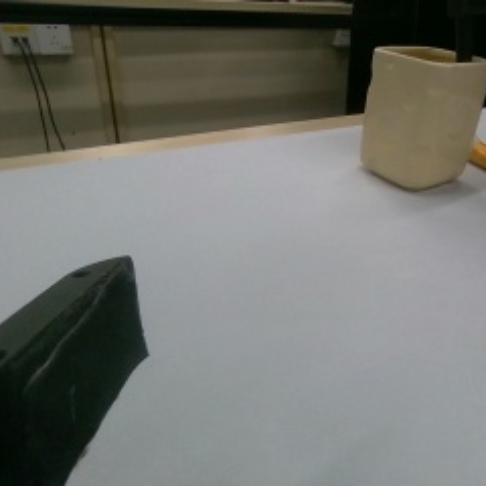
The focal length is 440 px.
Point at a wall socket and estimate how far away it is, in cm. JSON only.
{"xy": [49, 35], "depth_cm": 121.2}
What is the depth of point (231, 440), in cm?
17.6
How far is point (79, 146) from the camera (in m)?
1.413
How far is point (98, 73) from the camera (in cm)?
134.8
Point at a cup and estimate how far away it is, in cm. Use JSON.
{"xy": [428, 88], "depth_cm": 34.2}
